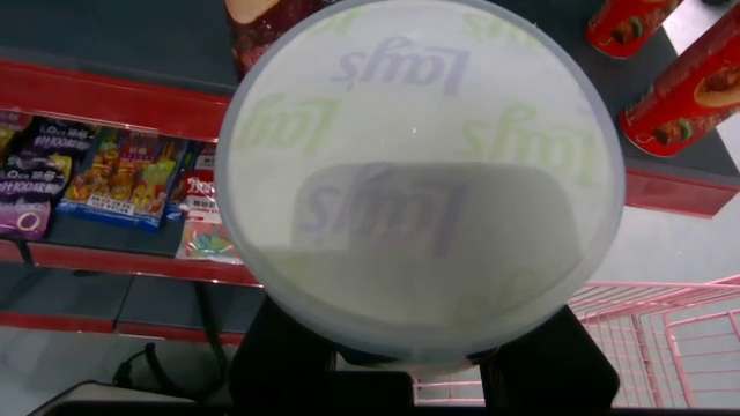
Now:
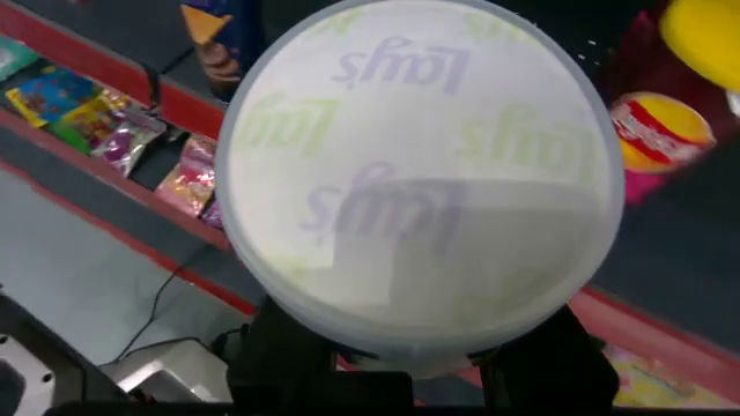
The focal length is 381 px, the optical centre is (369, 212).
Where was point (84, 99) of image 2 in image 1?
out of view
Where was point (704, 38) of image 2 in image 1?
out of view
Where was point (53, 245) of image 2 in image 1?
out of view
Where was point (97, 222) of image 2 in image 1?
out of view
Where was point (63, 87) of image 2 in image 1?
out of view
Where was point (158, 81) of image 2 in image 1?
out of view
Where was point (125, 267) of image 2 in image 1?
out of view
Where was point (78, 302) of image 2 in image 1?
out of view
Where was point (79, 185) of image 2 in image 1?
out of view
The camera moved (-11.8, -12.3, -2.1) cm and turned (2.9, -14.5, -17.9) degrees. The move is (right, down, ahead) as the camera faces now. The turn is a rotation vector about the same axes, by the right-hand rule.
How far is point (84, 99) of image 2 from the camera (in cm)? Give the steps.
Match in image 1: out of view, so can't triangulate
Estimated depth ≈ 87.9 cm
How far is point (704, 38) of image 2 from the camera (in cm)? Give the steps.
Match in image 1: out of view, so can't triangulate
Estimated depth ≈ 17.0 cm
